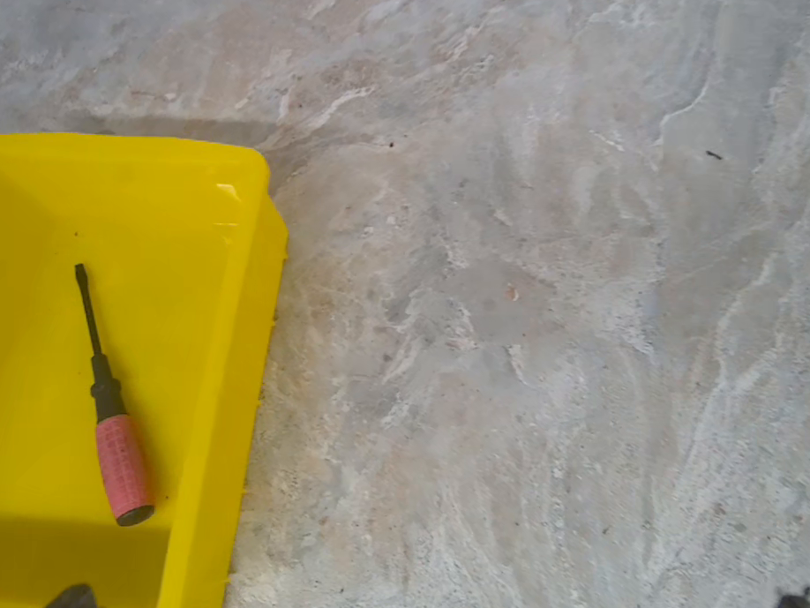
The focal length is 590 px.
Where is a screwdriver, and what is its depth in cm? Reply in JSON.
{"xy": [115, 430], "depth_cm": 33.5}
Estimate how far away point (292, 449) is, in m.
0.345
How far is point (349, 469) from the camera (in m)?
0.340
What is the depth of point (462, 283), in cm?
37.6
